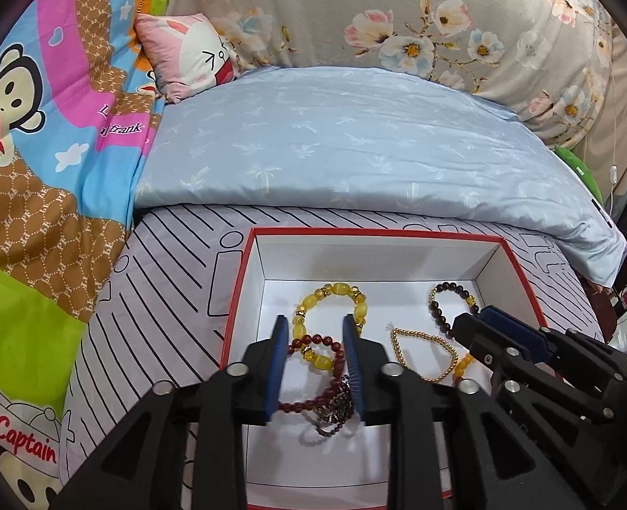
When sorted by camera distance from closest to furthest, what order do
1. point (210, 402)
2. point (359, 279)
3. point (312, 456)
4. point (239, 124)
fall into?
point (210, 402) → point (312, 456) → point (359, 279) → point (239, 124)

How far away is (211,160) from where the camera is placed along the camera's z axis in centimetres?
31.2

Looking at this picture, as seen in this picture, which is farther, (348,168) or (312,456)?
(348,168)

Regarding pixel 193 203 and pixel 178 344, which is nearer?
pixel 178 344

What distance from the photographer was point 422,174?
30.8 cm

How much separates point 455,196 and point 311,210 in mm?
185

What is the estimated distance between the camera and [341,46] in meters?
0.708

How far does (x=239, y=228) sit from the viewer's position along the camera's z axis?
0.903 feet

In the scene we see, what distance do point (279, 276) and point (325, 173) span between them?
14.1cm

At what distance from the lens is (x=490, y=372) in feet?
0.546

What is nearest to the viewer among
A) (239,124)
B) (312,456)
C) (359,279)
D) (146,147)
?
(312,456)

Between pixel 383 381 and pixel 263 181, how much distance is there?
0.835 feet

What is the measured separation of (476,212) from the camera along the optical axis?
0.933ft

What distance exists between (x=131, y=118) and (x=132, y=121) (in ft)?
0.052

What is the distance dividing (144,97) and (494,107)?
1.214 metres

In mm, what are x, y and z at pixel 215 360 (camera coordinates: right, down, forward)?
(-78, 84, 178)

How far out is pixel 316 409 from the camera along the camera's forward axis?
15.4 cm

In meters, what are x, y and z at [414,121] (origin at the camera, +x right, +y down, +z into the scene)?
(0.219, -0.292, 0.467)

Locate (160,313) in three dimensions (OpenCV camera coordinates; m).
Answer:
(-0.142, 0.055, 0.201)

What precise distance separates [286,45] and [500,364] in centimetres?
105.9

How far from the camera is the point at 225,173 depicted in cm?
28.9

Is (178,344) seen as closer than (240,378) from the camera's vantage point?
No

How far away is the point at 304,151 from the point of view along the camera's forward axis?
1.079ft
